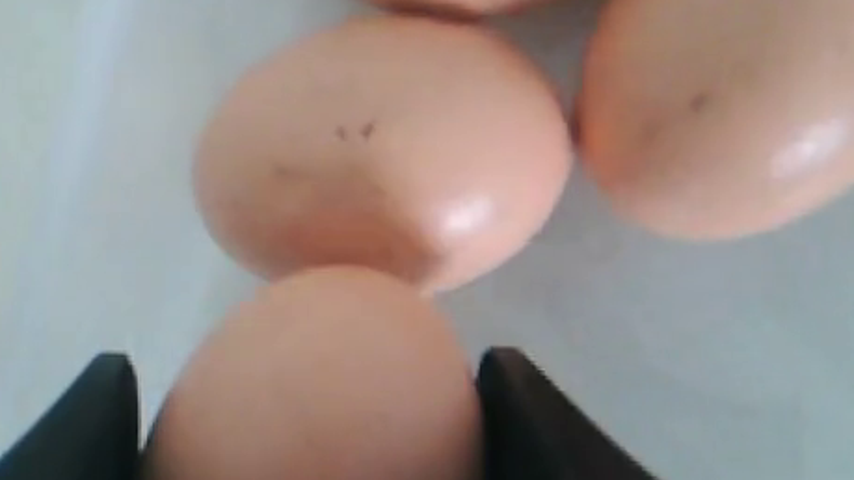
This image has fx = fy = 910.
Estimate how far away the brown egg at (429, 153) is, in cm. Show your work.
True size: about 5.4 cm
Edge pixels: (204, 136), (569, 165)
Size in pixels = sqrt((569 - 204)^2 + (165 - 136)^2) = 366 px
Depth = focal length * true size / size in pixels = 910 * 5.4 / 366 = 13.4 cm
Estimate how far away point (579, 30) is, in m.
0.162
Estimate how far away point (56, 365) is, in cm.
18.6
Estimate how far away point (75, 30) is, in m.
0.184
